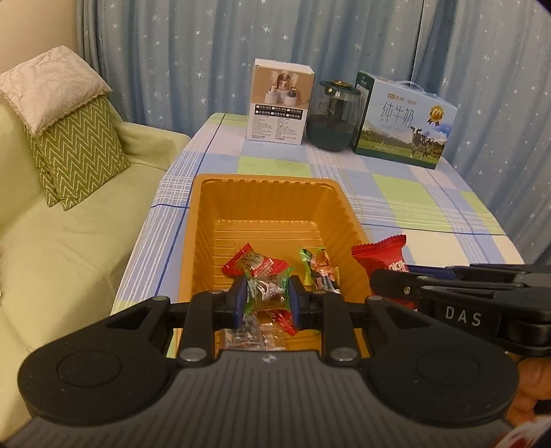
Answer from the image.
Input: Say the depth of pixel (323, 10). Use centimetres. Roughly is fine. Just the number.
Output: 62
Input: Estimate the distance from the camera to pixel (168, 309). Use centimetres. Roughly is fine. Just the number.
Output: 9
Input: Let me know the depth of pixel (483, 139). Use centimetres. Roughly is fine. Just the number.
Output: 68
Input: How far is pixel (248, 208) from me, looking through this camera? Use centimetres. Roughly is fine. Just the number.
Output: 38
